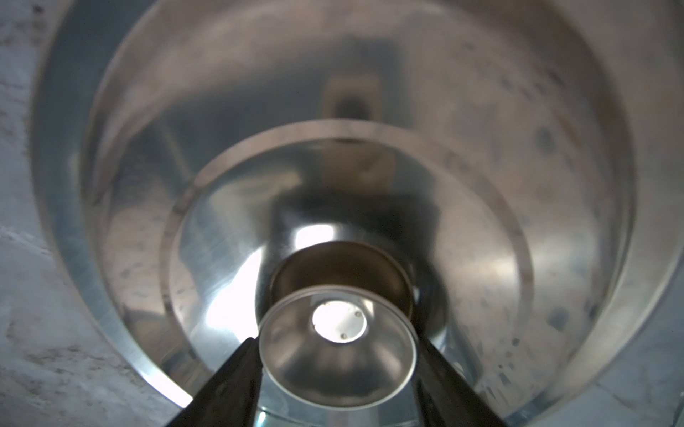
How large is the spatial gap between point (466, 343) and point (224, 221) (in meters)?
0.117

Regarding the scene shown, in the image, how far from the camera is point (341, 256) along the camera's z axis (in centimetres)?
9.6

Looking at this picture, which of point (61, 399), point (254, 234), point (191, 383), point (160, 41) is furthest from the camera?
point (61, 399)

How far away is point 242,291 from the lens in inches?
4.21

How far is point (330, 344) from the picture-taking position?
98 millimetres

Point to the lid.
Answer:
(481,185)

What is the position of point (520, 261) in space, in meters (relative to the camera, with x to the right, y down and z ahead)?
(0.074, 0.018, 0.097)

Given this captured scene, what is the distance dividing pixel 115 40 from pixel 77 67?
0.061 ft

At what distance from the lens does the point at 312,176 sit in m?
0.091

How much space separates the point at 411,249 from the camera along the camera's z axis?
3.89 inches

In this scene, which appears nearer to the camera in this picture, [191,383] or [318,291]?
[318,291]

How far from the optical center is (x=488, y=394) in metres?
0.114

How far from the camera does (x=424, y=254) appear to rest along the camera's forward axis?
0.324 ft

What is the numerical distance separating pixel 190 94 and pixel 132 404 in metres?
0.195

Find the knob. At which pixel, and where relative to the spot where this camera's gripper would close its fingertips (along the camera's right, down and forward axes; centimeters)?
(337, 365), offset (-0.1, 0.7, 0.1)

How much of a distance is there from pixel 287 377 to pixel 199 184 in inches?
3.12

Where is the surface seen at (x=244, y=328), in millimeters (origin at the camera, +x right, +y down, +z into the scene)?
(-43, 51, 111)

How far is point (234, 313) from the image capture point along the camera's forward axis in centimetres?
11.0

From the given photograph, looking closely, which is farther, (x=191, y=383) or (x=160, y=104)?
(x=191, y=383)
